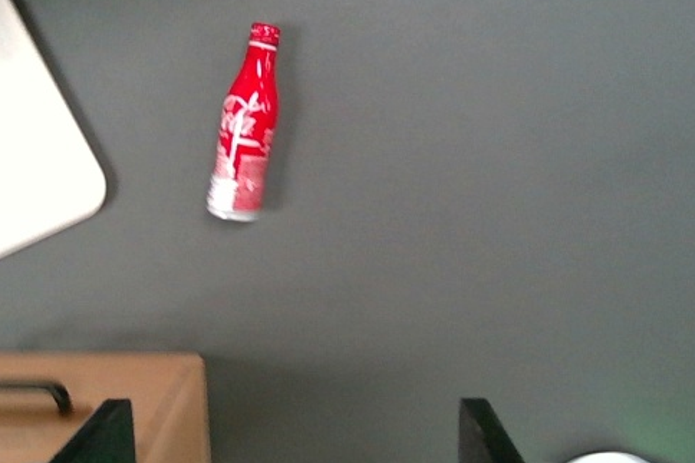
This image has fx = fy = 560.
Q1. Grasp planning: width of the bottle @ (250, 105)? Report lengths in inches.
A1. In reality, the bottle @ (250, 105) is 1.9 inches wide.

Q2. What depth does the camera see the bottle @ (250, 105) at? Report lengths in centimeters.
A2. The bottle @ (250, 105) appears at a camera distance of 50.4 centimeters.

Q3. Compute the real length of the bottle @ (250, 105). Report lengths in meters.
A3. The estimate for the length of the bottle @ (250, 105) is 0.184 meters.

